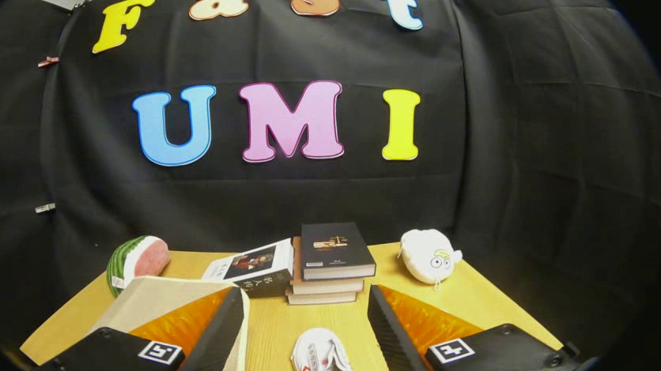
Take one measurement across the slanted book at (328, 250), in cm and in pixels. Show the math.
Physical span ≈ 16.6 cm
Endpoints: (301, 252), (368, 249)
Apparent span = sqrt((368 - 301)^2 + (252 - 249)^2) = 67 px
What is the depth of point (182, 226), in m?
0.90
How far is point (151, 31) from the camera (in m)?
0.73
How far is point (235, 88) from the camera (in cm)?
84.1
